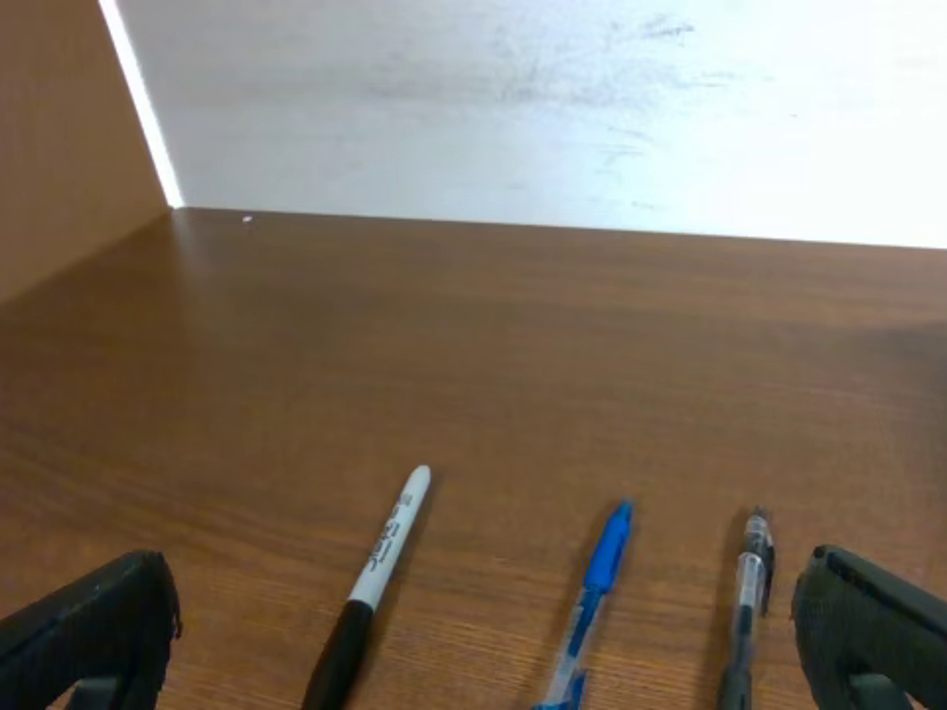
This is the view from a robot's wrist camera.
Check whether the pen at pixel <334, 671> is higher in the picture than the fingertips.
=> No.
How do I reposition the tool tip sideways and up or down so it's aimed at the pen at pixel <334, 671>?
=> Shift 2.4 inches left and 5.5 inches down.
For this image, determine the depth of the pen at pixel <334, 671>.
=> That's 9.5 inches.
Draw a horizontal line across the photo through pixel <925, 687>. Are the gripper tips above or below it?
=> The gripper tips appear above pixel <925, 687> in the photo.
